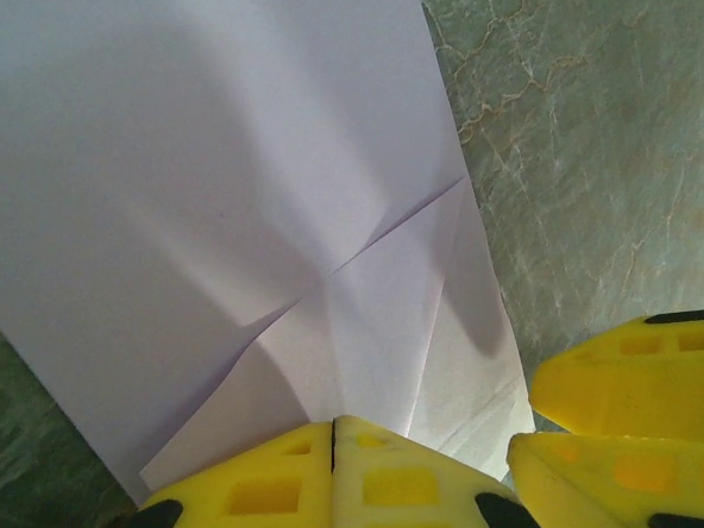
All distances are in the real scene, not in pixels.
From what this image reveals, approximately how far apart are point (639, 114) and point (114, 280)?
0.211m

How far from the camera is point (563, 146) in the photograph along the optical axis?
0.154 metres

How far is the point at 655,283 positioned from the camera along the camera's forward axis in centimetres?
23.1

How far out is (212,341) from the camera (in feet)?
0.253

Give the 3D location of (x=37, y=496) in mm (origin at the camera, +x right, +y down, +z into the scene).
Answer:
(-43, 32, 61)

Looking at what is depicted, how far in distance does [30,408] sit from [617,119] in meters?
0.203

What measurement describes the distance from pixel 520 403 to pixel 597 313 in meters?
0.061

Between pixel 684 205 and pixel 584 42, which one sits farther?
pixel 684 205

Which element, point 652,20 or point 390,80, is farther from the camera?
point 652,20

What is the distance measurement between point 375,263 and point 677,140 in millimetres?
210

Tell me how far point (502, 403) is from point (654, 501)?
0.060m

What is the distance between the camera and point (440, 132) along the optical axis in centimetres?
11.2

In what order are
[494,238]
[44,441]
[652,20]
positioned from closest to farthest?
[44,441], [494,238], [652,20]

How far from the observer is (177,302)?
0.073 meters

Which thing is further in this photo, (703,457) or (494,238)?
(494,238)

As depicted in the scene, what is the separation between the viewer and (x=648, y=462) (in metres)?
0.093

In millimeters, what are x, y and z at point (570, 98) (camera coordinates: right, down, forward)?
(71, -54, 154)

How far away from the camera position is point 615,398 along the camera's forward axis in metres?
0.126

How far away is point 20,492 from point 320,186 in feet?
0.218

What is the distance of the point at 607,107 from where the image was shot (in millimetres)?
174

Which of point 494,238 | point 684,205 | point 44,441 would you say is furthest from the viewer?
point 684,205

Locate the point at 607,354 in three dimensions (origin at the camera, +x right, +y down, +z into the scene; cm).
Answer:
(7.0, 2.5, 12.9)

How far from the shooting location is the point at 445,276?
0.118 m
